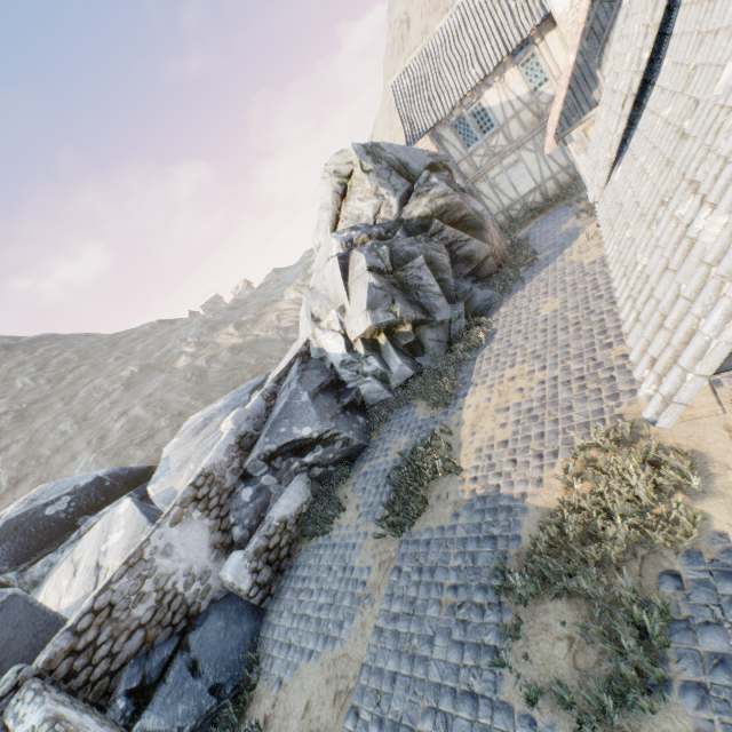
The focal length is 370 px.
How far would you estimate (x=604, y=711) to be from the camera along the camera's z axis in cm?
351

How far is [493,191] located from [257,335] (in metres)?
46.5

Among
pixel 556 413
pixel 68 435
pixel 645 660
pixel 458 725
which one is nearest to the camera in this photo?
pixel 645 660

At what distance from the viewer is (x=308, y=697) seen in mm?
5824

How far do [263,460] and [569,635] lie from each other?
7.77m

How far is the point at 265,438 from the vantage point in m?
10.2

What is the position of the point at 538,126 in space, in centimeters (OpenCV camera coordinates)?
(698, -972, 1485)

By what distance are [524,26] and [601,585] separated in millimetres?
17471

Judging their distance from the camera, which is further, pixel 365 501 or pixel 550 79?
pixel 550 79

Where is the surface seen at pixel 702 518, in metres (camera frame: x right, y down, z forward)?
(3.77, 1.71, 4.10)

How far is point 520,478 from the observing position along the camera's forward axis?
20.4 feet

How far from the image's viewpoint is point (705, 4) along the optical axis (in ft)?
9.87

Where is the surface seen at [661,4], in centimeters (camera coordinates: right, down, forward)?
(299, -366, 370)

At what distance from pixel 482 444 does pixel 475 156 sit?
46.8ft

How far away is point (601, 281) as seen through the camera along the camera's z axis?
357 inches

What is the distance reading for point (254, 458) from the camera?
9914 millimetres

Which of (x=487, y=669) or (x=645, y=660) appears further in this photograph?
(x=487, y=669)

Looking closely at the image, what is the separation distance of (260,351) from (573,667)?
4918cm

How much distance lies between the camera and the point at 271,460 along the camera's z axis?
1007 centimetres

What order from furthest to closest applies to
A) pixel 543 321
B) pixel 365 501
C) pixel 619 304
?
pixel 543 321 > pixel 365 501 > pixel 619 304

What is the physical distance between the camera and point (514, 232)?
16703 millimetres

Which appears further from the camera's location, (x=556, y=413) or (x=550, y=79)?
(x=550, y=79)

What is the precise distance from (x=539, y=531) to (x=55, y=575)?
14236mm
